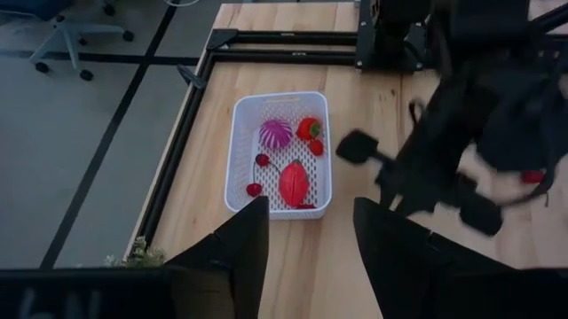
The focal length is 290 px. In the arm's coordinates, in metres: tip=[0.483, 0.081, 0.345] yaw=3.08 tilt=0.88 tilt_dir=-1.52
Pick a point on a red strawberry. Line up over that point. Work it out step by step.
Red strawberry: pixel (295, 182)
Spot straight below the gripper: (328, 296)
Gap right in the picture ~ -0.038 m
Gap up in the picture ~ 0.155 m
Picture right, in the arm's axes = (cos(yaw), sin(yaw)) = (cos(3.08), sin(3.08)) = (-0.998, 0.062)
Picture up, in the arm's axes = (-sin(yaw), cos(yaw)) = (-0.062, -0.998)
Move = gap right * picture right + gap up * picture up = -0.038 * (-0.998, 0.062) + 0.155 * (-0.062, -0.998) = (0.028, -0.157) m
Target = tip + move = (0.483, 0.081) + (0.028, -0.157) = (0.511, -0.076) m
Length of the move = sqrt(0.028**2 + (-0.157)**2) = 0.159 m
Lined up before moving (within 0.02 m)? 0.159 >= 0.02, so no
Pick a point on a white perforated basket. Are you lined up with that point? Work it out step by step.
White perforated basket: pixel (237, 151)
Spot straight below the gripper: (328, 296)
Gap right in the picture ~ -0.132 m
Gap up in the picture ~ 0.215 m
Picture right, in the arm's axes = (cos(yaw), sin(yaw)) = (cos(3.08), sin(3.08)) = (-0.998, 0.062)
Picture up, in the arm's axes = (-sin(yaw), cos(yaw)) = (-0.062, -0.998)
Move = gap right * picture right + gap up * picture up = -0.132 * (-0.998, 0.062) + 0.215 * (-0.062, -0.998) = (0.118, -0.223) m
Target = tip + move = (0.483, 0.081) + (0.118, -0.223) = (0.601, -0.142) m
Length of the move = sqrt(0.118**2 + (-0.223)**2) = 0.252 m
Lined up (within 0.02 m)? 0.252 >= 0.02, so no
